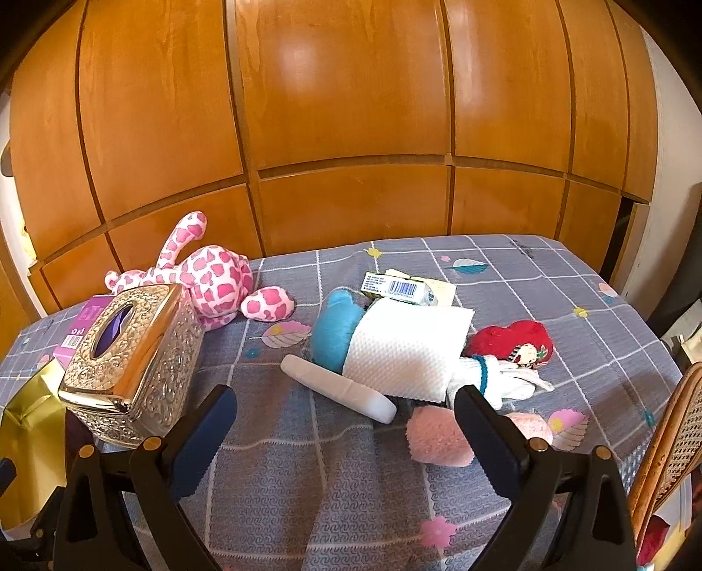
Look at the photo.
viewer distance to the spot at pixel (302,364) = 8.8 inches.
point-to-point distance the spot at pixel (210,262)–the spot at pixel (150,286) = 3.2 inches.
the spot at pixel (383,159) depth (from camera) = 17.4 inches.
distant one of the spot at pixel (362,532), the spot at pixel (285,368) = The spot at pixel (285,368).
